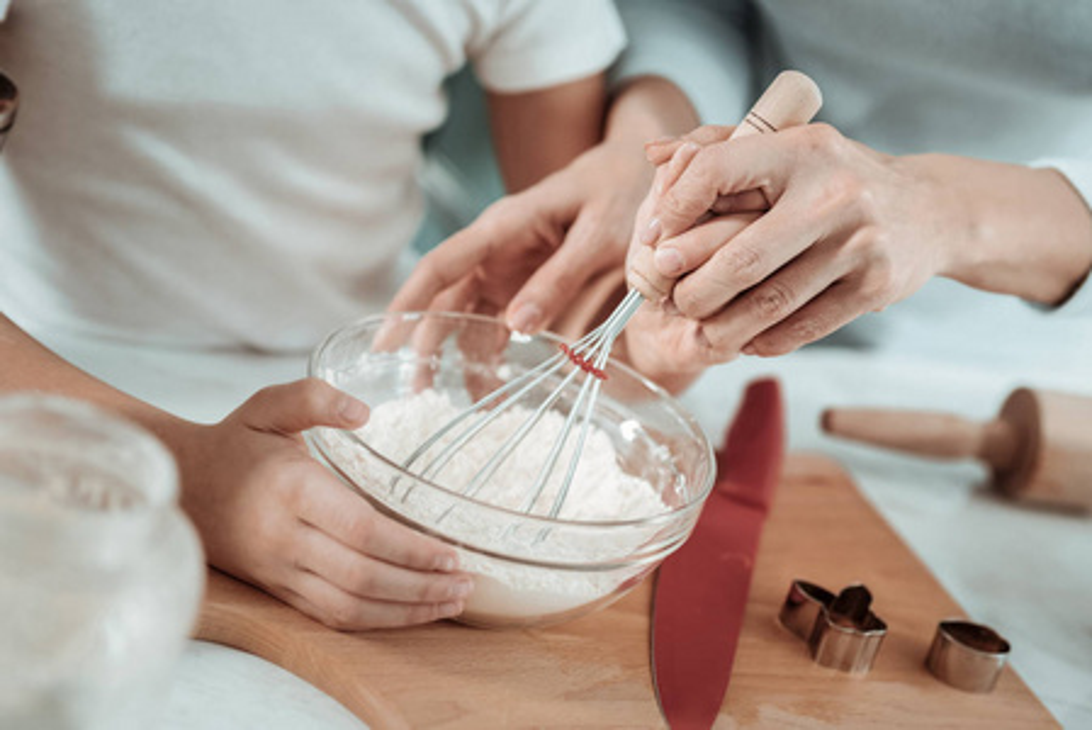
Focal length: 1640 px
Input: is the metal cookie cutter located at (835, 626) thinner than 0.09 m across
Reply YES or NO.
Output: YES
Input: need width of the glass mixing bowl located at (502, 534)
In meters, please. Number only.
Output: 0.175
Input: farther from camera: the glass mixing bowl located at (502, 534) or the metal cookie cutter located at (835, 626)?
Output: metal cookie cutter
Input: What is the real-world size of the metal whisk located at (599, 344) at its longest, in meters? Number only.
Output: 0.240
